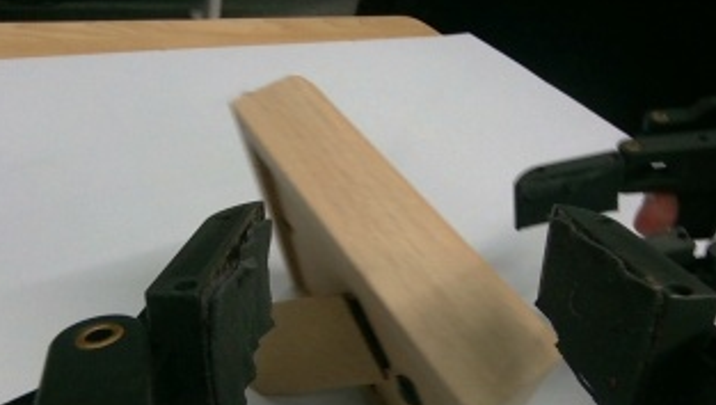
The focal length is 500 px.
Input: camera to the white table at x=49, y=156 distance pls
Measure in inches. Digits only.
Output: 11.1
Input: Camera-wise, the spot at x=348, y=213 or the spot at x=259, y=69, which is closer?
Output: spot at x=348, y=213
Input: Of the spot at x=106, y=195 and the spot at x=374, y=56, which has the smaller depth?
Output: spot at x=106, y=195
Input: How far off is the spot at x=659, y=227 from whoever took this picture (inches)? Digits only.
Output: 7.6
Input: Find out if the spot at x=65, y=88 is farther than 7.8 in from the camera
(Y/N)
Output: Y
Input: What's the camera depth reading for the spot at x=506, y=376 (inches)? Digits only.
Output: 4.4
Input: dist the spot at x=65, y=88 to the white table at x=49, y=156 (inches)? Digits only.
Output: 3.0
